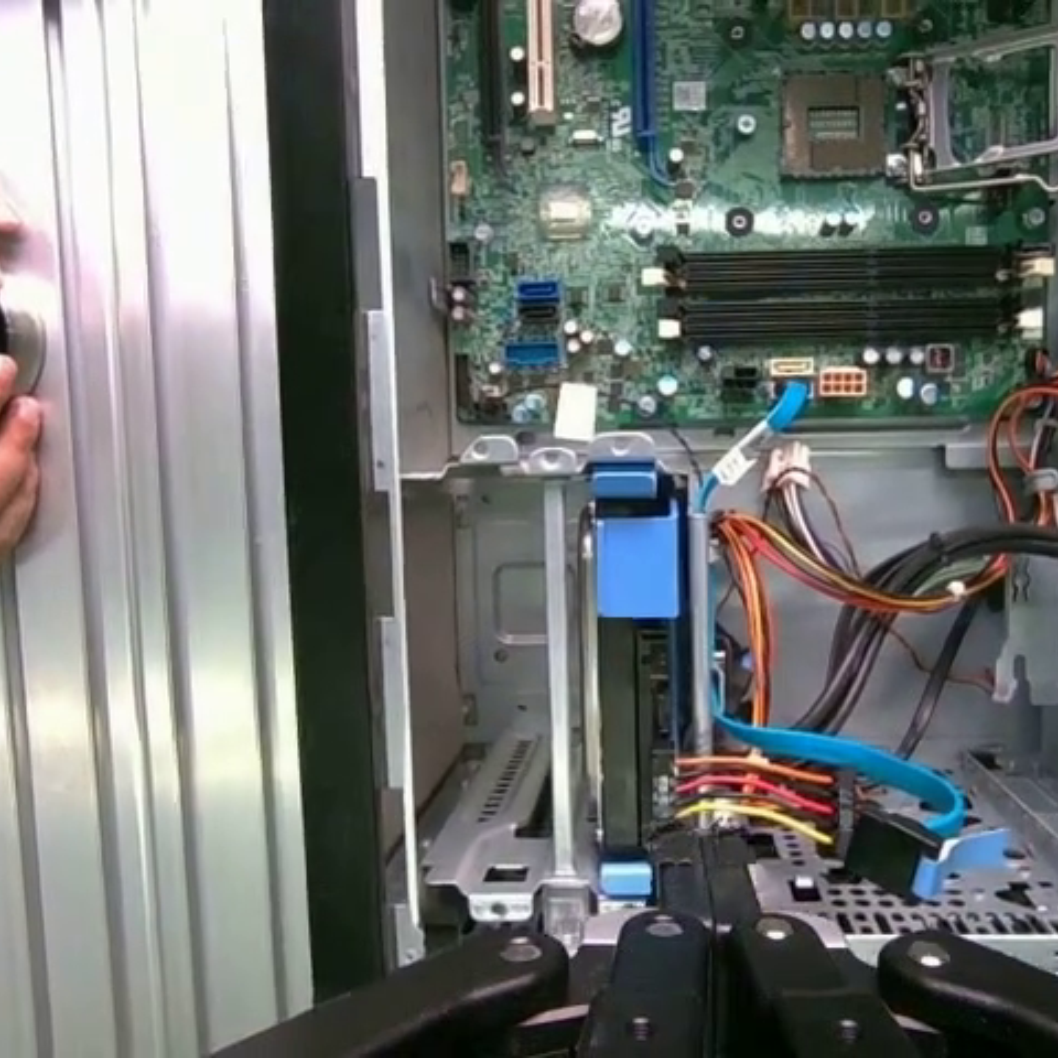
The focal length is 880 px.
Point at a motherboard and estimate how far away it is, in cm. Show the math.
Pixel: (688, 230)
Edges: (448, 213), (1048, 213)
Span in pixels = 1048 − 448 = 600 px
Physical span ≈ 24.5 cm
Depth = focal length × physical span / span in pixels = 880 × 24.5 / 600 = 35.9 cm
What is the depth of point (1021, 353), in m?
0.36
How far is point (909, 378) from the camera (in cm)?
35.7
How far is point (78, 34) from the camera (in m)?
0.38
